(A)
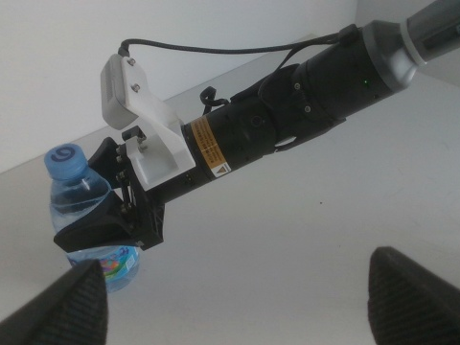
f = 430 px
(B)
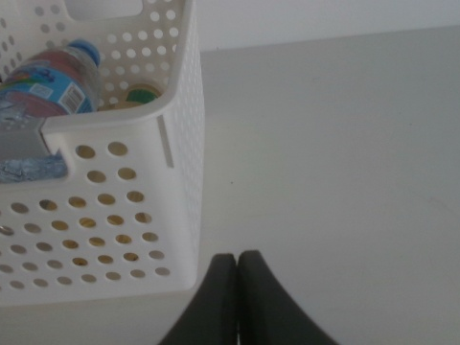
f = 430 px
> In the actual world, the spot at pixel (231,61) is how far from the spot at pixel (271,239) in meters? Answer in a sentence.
The Euclidean distance from the spot at pixel (231,61) to the spot at pixel (271,239) measures 0.299 m.
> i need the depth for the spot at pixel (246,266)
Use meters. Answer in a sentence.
The spot at pixel (246,266) appears at a camera distance of 0.107 m.
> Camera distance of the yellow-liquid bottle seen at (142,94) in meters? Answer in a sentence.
Looking through the camera, the yellow-liquid bottle seen at (142,94) is about 0.436 m away.
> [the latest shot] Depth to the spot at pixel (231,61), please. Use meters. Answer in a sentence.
The spot at pixel (231,61) has a depth from the camera of 0.546 m.
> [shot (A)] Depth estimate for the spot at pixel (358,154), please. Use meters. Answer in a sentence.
The spot at pixel (358,154) appears at a camera distance of 0.591 m.
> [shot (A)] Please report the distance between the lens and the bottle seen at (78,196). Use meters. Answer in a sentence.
Seen from the camera, the bottle seen at (78,196) lies at a depth of 0.344 m.
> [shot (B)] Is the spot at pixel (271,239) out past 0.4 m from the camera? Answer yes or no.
no
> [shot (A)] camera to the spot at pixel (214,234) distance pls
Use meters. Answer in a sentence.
The distance from the camera to the spot at pixel (214,234) is 0.490 m.
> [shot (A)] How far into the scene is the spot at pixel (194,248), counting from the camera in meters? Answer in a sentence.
Seen from the camera, the spot at pixel (194,248) lies at a depth of 0.476 m.
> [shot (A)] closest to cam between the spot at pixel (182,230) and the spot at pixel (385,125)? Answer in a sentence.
In the comparison between the spot at pixel (182,230) and the spot at pixel (385,125), the closer to the camera is the spot at pixel (182,230).
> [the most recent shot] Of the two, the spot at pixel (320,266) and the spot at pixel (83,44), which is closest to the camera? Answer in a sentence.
When the spot at pixel (320,266) and the spot at pixel (83,44) are compared by distance to the camera, the closer is the spot at pixel (320,266).
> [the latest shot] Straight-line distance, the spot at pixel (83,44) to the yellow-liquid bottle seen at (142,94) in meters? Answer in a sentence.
A string stretched from the spot at pixel (83,44) to the yellow-liquid bottle seen at (142,94) would measure 0.074 m.
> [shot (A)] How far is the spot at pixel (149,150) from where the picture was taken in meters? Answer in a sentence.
Looking through the camera, the spot at pixel (149,150) is about 0.366 m away.
